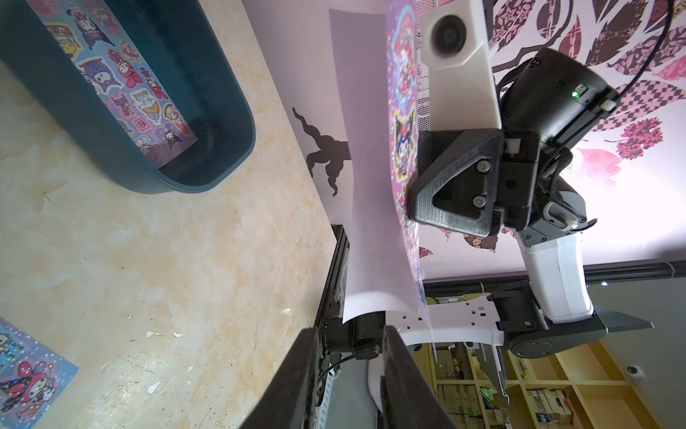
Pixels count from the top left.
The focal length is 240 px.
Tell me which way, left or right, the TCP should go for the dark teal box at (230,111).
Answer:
left
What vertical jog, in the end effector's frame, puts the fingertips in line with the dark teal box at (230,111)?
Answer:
0.051 m up
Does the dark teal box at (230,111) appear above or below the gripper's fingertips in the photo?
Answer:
above
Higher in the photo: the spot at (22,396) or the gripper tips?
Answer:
the gripper tips
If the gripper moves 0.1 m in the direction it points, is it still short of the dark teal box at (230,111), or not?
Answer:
yes
